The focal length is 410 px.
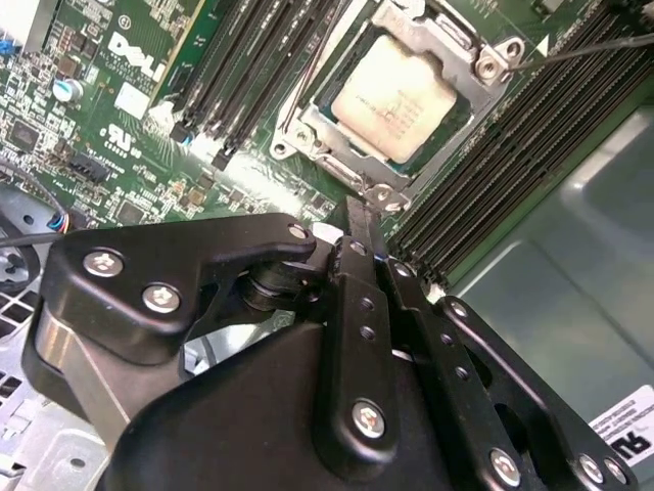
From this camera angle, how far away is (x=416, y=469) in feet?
0.22

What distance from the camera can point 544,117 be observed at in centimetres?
18.2

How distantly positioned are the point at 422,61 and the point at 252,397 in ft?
0.51

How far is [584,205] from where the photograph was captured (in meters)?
0.18

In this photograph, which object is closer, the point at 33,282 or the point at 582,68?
the point at 582,68

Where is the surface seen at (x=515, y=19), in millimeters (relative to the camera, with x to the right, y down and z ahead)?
(79, -93, 167)

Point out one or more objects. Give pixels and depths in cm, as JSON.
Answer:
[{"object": "cpu", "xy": [393, 97], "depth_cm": 17.4}]

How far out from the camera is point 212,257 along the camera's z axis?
0.09m

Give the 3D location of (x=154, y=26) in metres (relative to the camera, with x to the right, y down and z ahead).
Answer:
(-0.073, -0.092, 0.170)

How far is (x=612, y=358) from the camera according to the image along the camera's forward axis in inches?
5.21

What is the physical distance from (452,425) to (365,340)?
0.02 meters

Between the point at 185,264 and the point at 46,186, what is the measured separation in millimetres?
172

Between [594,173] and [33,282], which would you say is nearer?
[594,173]

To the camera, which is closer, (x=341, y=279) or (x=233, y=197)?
(x=341, y=279)

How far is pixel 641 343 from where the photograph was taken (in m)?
0.13

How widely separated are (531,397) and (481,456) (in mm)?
39

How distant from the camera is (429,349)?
0.290 ft

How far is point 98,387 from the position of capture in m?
0.06
